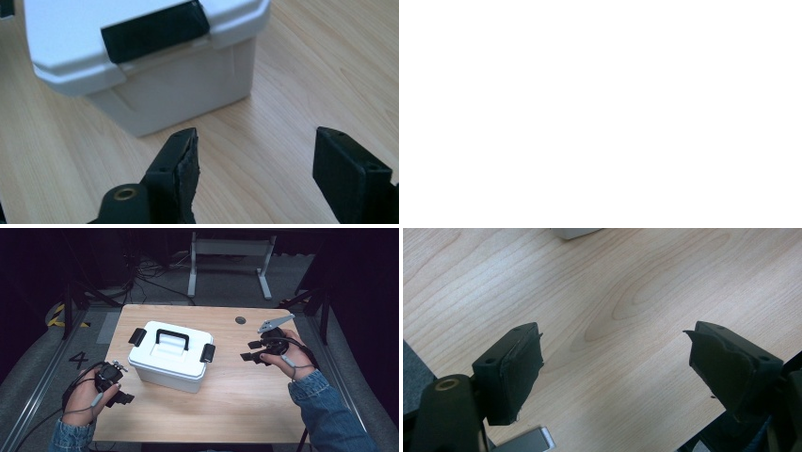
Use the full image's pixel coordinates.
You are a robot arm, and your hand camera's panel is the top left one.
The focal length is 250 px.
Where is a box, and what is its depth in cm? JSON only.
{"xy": [166, 87], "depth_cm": 22.5}
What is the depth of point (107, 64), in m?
0.174
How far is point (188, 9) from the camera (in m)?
0.162
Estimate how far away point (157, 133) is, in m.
0.295
